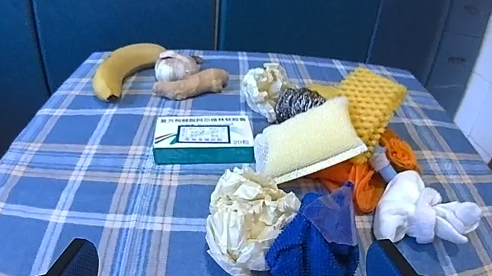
Tip to tip, the pale sponge located at [315, 139] measures about 8.3 cm.
A gripper closing on the pale sponge located at [315, 139] needs an opening of about 4.8 cm.
Measured point to point, the pale sponge located at [315, 139] and the white rag located at [410, 207] are 9.3 cm apart.
